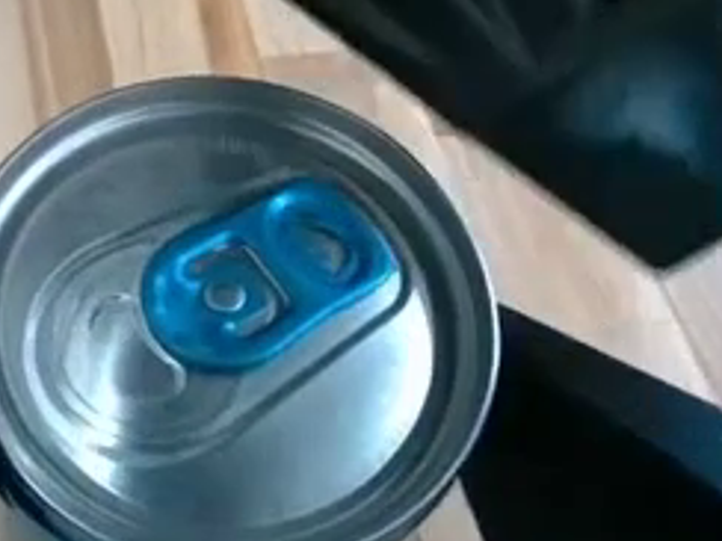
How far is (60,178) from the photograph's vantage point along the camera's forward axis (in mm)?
95

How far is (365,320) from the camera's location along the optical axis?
9.6 centimetres

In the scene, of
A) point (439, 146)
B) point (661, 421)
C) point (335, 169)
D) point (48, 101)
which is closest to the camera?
point (661, 421)

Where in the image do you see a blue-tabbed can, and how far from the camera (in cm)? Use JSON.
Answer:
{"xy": [226, 323], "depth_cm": 9.2}

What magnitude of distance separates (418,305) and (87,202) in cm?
3.4

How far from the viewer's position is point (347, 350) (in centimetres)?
9.4

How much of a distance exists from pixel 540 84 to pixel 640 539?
0.044m

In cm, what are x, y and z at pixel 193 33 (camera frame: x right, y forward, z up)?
(-4.9, 28.2, 7.1)

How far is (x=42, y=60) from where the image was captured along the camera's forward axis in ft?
0.868

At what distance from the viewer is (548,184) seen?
0.110 m

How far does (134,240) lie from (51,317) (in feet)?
0.038

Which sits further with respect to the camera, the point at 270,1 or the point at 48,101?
the point at 270,1

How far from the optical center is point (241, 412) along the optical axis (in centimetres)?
9.0

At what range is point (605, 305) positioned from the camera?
26.6cm

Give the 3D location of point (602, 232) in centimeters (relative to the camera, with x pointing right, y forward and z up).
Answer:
(2.6, 11.7, 0.5)

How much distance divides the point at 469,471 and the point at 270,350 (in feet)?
0.083

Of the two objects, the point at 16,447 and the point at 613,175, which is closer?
the point at 16,447

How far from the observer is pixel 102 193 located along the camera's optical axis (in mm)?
96
